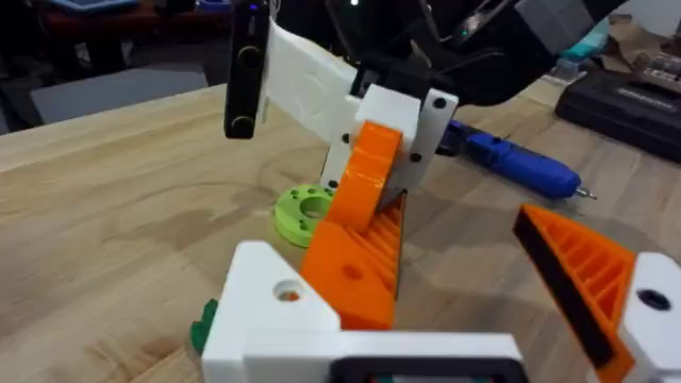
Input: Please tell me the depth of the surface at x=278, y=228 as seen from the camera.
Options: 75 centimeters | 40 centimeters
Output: 40 centimeters
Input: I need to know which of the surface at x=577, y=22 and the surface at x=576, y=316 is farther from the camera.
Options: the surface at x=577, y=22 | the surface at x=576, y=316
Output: the surface at x=577, y=22
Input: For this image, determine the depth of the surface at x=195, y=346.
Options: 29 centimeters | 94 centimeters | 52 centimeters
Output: 29 centimeters
